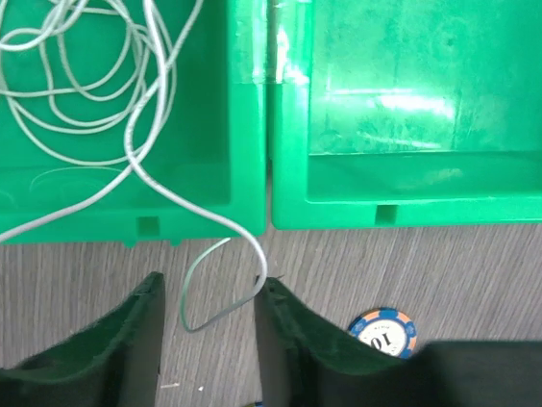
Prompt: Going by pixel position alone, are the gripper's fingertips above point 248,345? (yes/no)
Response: Yes.

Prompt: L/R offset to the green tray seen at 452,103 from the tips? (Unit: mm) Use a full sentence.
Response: The arm's lateral step to align the jaws with the green tray seen at 452,103 is 109 mm to the right.

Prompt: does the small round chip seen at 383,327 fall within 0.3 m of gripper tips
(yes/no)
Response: Yes.

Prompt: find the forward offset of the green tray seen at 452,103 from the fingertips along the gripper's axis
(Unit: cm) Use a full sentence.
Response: In the gripper's forward direction, the gap from the tips to the green tray seen at 452,103 measures 8.6 cm.

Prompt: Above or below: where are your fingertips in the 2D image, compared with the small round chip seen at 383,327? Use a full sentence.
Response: The fingertips appear above the small round chip seen at 383,327 in the 2D image.

